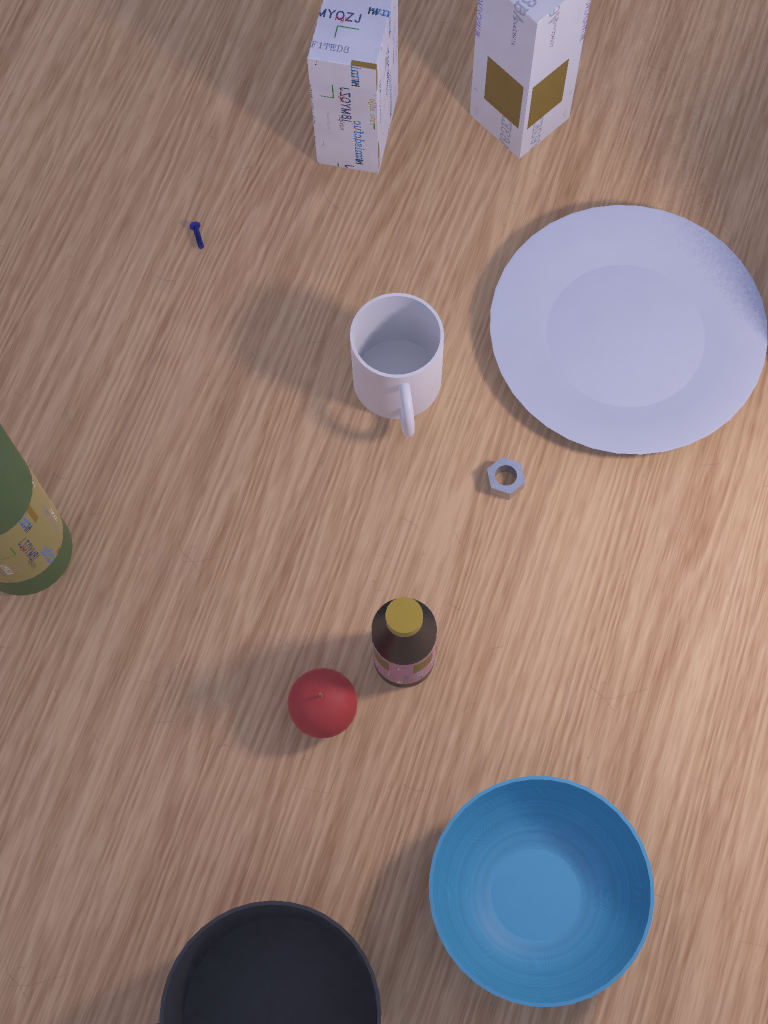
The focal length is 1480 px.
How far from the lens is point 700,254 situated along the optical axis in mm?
1435

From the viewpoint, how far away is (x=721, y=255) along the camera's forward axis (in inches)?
56.26

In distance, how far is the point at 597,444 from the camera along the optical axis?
1363 millimetres

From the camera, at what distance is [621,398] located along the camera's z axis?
139.8 centimetres

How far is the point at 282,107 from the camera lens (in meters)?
1.51

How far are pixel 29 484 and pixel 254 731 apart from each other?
0.964 ft

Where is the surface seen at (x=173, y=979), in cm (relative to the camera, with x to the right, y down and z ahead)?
(-16.4, 36.4, 115.2)

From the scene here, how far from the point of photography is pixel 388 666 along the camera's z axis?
1.25 m

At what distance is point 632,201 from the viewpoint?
4.835 ft

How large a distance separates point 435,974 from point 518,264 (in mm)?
661

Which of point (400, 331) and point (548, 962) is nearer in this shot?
point (548, 962)

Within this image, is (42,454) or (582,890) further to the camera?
(42,454)

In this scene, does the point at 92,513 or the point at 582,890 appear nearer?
the point at 582,890

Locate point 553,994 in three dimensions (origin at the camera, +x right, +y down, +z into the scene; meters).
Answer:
(0.136, 0.386, 1.183)

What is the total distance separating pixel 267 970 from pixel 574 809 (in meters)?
0.29

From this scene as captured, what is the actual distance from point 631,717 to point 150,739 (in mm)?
423

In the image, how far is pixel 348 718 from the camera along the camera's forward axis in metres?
1.26
